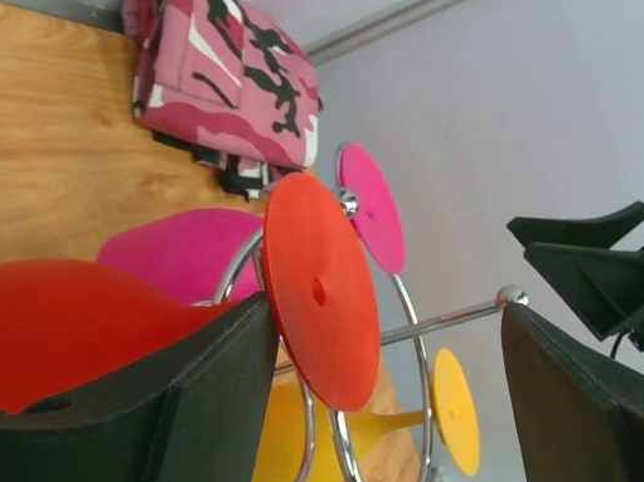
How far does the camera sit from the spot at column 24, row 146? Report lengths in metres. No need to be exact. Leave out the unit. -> 0.41
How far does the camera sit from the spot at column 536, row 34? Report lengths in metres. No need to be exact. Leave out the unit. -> 0.75
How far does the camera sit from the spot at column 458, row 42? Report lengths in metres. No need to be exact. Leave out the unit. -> 0.79
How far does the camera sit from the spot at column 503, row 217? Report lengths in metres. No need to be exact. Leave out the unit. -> 0.81
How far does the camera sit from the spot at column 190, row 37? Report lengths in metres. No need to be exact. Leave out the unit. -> 0.52
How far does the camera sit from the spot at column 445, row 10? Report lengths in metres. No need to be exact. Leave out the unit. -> 0.79
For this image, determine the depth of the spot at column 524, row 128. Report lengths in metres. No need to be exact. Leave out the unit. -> 0.78
